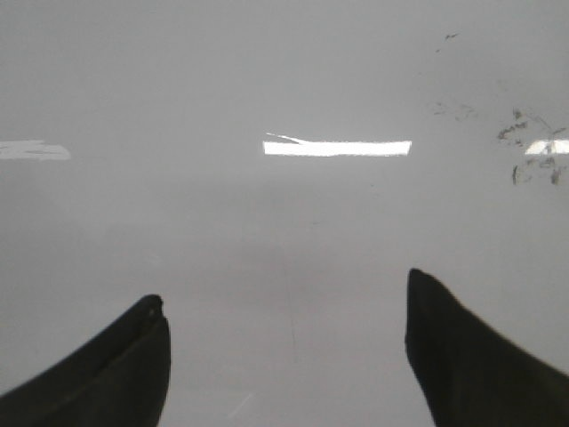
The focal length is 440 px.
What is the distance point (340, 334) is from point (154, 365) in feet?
0.912

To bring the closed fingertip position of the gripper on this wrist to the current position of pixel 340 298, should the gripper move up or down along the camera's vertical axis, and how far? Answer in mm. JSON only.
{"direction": "down", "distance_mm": 46}

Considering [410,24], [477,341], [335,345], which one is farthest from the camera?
[335,345]

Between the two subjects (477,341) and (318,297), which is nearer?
(477,341)

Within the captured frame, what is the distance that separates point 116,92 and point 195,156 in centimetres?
8.0

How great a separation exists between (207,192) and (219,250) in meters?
0.048

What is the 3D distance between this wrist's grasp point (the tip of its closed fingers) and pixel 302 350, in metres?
0.262

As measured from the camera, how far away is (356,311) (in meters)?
0.358

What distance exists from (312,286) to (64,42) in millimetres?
277

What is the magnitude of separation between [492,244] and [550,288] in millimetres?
59

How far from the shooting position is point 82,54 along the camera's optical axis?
35.0 cm

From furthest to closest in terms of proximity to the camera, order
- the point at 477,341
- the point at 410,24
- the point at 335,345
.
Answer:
the point at 335,345 → the point at 410,24 → the point at 477,341

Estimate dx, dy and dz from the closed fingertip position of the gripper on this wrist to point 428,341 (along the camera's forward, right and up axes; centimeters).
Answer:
(-1.5, 3.1, 0.0)

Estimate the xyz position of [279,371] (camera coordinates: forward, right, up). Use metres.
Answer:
(0.366, -0.002, -0.140)

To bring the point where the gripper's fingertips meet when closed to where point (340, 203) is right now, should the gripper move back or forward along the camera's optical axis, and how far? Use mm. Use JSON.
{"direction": "forward", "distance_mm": 235}

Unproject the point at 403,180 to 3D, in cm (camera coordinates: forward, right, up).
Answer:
(34.9, 9.7, 1.8)

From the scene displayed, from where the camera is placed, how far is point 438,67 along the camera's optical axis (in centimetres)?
34.2

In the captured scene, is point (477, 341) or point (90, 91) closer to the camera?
point (477, 341)

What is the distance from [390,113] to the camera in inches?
13.59

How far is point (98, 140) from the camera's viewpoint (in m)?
0.356

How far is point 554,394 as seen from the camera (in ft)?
0.219

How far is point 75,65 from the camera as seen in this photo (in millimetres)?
352

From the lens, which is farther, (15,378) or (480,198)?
(15,378)

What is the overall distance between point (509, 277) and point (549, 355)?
72mm

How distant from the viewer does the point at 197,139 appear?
1.151 ft

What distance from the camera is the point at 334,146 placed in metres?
0.348

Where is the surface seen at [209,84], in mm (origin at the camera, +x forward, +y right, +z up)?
(347, -57, 93)
